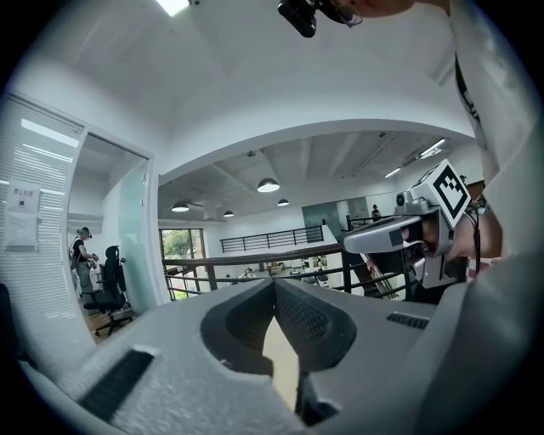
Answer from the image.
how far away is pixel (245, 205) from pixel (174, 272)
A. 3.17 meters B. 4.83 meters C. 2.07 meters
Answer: B.
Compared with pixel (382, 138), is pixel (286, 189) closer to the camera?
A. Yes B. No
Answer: B.
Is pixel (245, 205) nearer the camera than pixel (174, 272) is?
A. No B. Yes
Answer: A.
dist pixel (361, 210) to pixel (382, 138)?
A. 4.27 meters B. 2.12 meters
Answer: A.
